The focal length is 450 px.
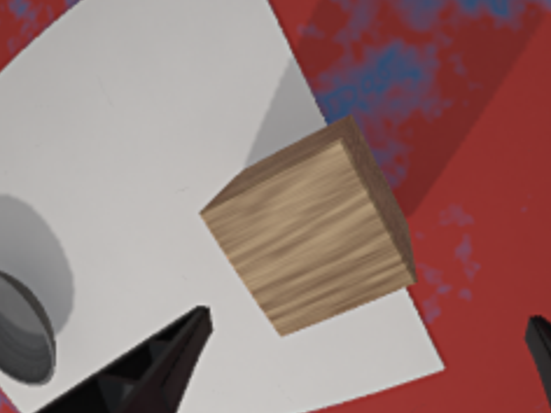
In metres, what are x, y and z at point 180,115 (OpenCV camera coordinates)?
(-0.044, -0.041, 0.203)

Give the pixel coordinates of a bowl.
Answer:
(8, 325)

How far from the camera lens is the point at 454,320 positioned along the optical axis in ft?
0.691

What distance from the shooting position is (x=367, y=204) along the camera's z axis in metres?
0.140

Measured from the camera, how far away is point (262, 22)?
0.181 meters

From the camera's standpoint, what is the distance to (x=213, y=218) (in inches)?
6.05

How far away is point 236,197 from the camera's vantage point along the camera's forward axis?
149mm

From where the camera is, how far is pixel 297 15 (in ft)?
0.585

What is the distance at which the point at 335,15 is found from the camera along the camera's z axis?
0.175 metres

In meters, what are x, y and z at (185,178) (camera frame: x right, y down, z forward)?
(-0.043, -0.013, 0.213)

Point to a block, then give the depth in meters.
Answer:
(314, 229), 0.147 meters

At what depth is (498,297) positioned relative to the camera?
0.660ft
